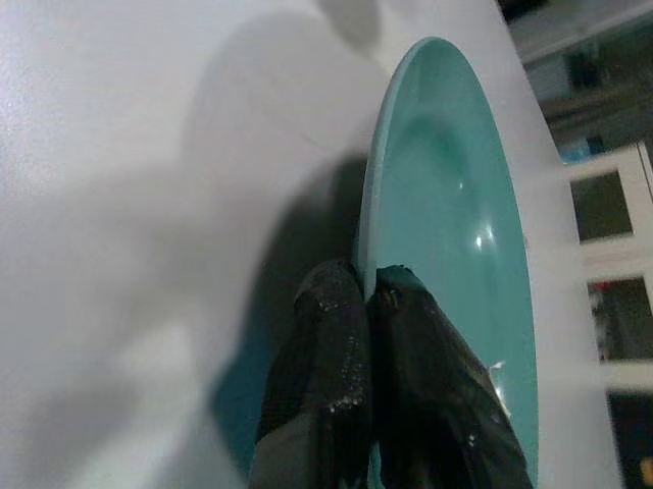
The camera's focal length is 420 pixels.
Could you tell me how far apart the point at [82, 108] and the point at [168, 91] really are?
approx. 2.4 centimetres
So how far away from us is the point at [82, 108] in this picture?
approx. 9.1 centimetres
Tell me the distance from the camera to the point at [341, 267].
approx. 8.5 centimetres
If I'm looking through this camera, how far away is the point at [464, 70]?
approx. 17.3 centimetres
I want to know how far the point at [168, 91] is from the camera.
approx. 10.9 centimetres
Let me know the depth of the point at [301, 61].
approx. 15.7 centimetres
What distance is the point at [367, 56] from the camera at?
approx. 19.6 centimetres
